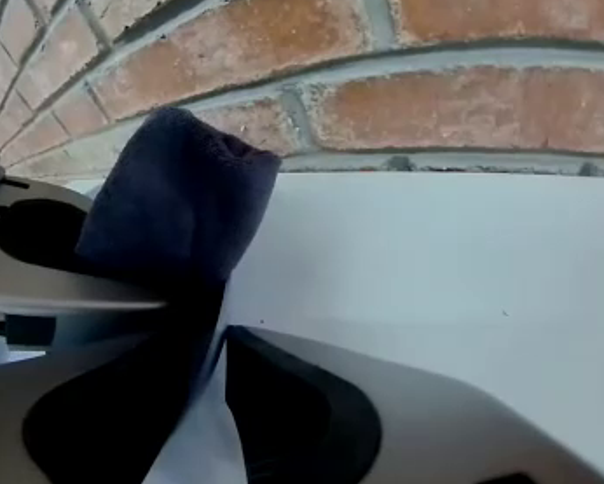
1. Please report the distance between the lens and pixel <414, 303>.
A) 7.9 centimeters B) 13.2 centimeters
B) 13.2 centimeters
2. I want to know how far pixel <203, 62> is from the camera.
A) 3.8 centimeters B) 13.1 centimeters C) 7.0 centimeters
B) 13.1 centimeters
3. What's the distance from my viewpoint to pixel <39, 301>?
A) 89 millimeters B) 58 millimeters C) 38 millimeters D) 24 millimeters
B) 58 millimeters
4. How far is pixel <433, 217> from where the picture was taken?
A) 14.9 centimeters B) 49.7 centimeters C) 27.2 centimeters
A) 14.9 centimeters
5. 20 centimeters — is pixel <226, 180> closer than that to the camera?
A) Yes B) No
A) Yes
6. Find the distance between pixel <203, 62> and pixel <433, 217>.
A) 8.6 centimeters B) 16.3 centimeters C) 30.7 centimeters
B) 16.3 centimeters
